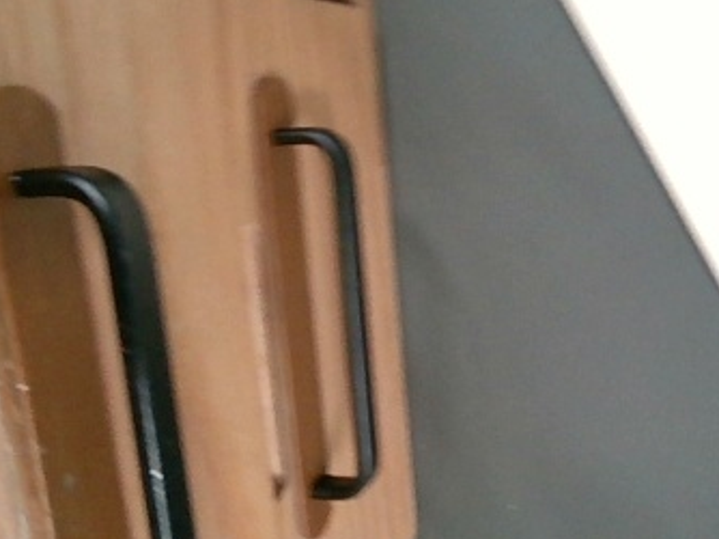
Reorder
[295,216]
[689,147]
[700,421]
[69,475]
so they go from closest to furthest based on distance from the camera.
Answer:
[69,475], [295,216], [689,147], [700,421]

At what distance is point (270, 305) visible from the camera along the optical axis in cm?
36.2

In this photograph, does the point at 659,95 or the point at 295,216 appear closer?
the point at 295,216

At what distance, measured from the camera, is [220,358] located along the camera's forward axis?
1.069ft

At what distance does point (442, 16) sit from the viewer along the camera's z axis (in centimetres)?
45.5

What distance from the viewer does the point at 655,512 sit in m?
0.465

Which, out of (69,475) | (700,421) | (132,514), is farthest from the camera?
(700,421)

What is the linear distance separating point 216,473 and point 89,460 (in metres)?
0.079

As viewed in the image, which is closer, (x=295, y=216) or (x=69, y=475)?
(x=69, y=475)

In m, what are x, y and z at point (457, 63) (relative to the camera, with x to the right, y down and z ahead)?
(0.055, -0.113, 0.458)

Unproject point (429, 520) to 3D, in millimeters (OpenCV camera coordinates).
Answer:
(45, 162, 529)

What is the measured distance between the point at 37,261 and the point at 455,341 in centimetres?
30.0

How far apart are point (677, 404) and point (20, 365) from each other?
0.349 m

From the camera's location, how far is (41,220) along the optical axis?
0.776 feet

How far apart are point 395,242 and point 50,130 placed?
27.7cm

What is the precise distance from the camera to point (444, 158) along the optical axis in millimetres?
473

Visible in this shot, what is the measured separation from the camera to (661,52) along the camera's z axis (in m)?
0.409

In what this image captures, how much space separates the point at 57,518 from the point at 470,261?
0.294 metres

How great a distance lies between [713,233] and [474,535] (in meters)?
0.241

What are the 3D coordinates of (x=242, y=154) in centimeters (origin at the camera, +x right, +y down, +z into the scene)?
(-4.7, -4.6, 34.5)

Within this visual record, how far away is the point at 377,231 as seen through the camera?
0.478 meters

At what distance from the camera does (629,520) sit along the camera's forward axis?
1.552 feet

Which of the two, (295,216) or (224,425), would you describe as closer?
(224,425)
